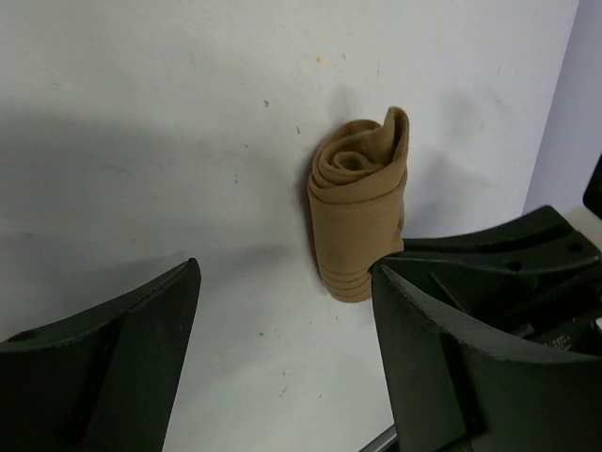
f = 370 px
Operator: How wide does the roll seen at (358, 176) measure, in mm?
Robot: 50mm
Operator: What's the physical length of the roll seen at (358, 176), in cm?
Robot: 10.7cm
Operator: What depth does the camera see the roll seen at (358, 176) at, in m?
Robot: 0.180m
